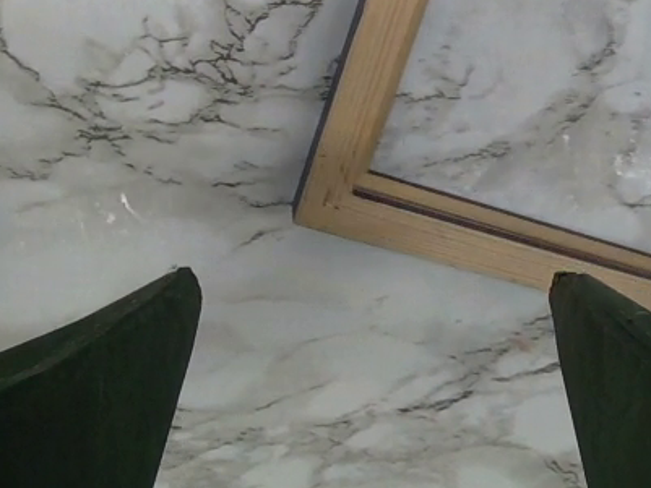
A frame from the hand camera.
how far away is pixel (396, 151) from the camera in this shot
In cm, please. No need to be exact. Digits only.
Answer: 22
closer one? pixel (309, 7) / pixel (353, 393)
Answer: pixel (309, 7)
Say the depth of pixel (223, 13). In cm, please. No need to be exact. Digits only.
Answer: 20
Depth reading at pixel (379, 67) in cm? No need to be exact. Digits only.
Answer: 19
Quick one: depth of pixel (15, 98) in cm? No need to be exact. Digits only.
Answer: 20
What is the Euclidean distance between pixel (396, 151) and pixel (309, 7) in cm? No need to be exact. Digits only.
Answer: 6
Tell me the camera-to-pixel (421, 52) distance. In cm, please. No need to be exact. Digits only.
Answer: 21
